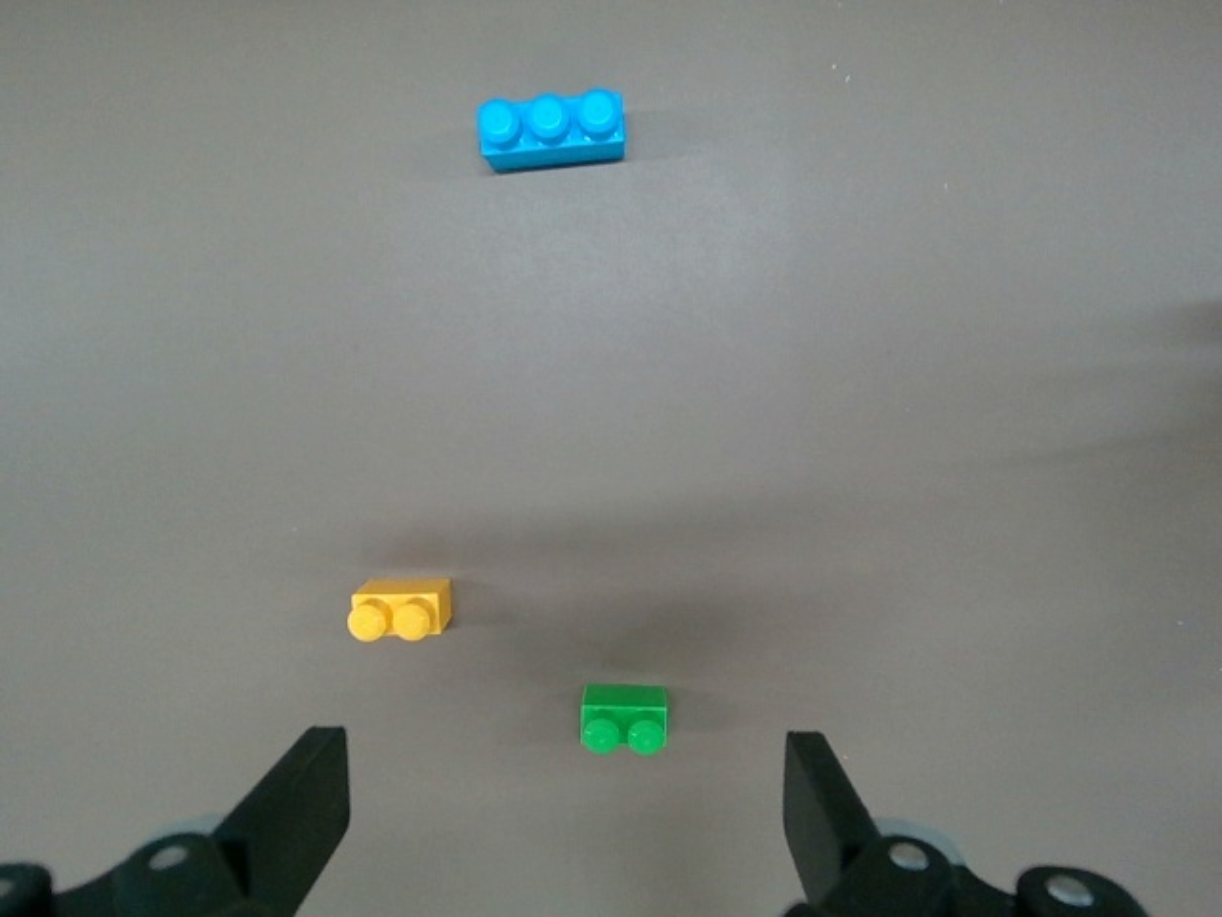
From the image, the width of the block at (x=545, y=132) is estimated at 5cm.
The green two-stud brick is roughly 4cm across.
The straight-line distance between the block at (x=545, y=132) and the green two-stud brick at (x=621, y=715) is 40cm.
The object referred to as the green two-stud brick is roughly 6cm long.
